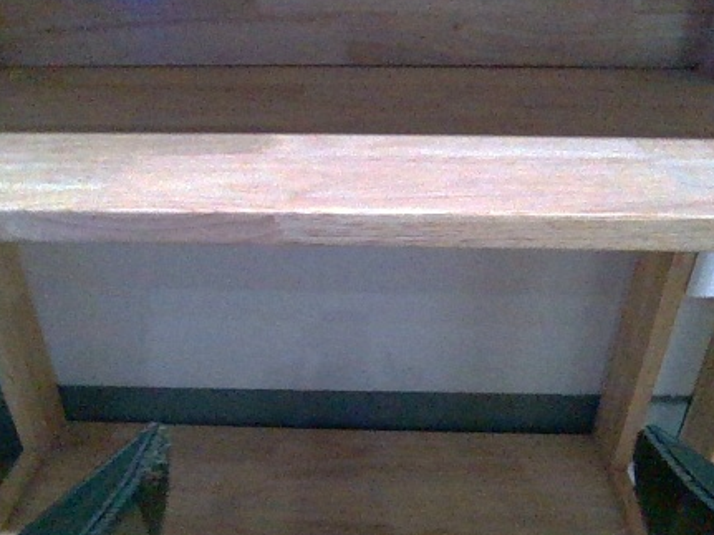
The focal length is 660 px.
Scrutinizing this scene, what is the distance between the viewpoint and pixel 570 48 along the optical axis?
54.4cm

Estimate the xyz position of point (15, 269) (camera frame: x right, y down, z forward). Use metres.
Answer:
(-0.351, 0.002, 0.669)

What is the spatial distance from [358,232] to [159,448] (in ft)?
0.70

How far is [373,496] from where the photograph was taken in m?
0.68

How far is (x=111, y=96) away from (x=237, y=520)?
425 mm

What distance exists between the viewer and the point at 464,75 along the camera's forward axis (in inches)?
20.69

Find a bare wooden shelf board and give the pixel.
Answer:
(343, 187)

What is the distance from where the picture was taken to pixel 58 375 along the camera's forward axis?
753 mm

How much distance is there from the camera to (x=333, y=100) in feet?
1.53

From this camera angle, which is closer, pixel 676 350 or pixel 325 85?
pixel 325 85

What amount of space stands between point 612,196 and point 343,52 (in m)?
0.30

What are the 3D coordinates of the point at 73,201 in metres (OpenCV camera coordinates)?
(-0.135, -0.032, 0.313)

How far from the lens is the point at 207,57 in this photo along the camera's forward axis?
21.78 inches

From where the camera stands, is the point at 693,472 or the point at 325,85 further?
the point at 325,85

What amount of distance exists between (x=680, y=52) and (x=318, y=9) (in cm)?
29.2

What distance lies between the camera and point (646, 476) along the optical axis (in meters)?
0.10

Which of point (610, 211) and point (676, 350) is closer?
point (610, 211)

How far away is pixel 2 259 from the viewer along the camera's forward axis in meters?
0.65
